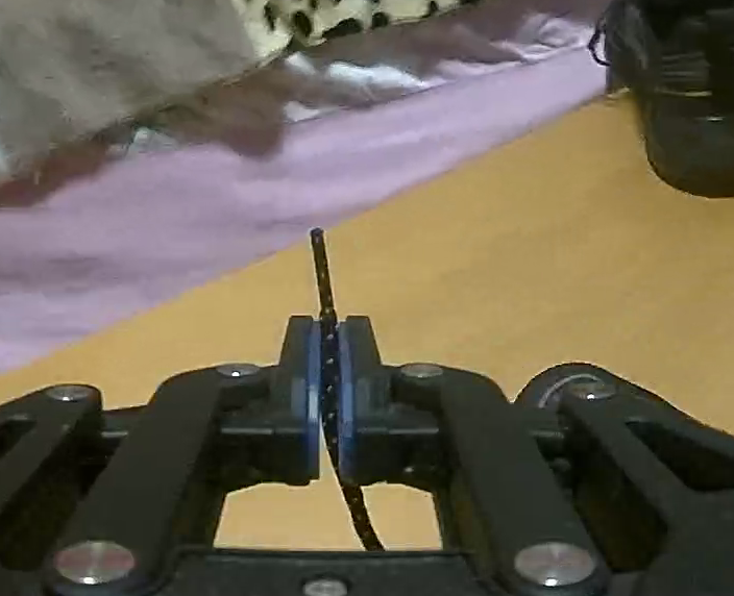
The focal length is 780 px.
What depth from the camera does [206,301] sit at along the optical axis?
1.533ft

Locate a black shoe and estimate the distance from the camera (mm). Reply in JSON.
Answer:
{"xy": [703, 89], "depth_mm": 437}

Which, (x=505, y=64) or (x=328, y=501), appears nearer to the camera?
(x=328, y=501)

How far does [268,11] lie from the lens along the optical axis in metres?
0.508

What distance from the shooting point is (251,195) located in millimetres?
534

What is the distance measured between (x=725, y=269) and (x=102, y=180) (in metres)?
0.389

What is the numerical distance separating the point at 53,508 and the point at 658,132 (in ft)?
1.568

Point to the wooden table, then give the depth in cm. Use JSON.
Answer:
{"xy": [583, 276], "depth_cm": 43.2}

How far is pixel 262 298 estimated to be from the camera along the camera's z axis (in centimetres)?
46.2

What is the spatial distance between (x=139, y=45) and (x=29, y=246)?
0.149m

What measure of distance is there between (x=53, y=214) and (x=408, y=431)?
425 millimetres

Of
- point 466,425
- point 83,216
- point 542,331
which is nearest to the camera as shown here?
point 466,425

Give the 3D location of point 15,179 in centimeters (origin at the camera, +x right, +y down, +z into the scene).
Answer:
(-22.3, -6.9, 45.4)

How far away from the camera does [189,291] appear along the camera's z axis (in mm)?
519

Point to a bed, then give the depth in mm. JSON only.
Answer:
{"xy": [218, 151], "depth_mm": 520}

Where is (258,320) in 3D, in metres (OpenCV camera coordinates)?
(-0.062, 0.013, 0.447)

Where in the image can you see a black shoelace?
[319, 266]

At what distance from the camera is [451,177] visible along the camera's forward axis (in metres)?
0.531

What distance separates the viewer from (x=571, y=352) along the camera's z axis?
0.391 metres

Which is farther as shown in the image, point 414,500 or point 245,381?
point 414,500

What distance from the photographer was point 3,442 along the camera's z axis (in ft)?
0.293
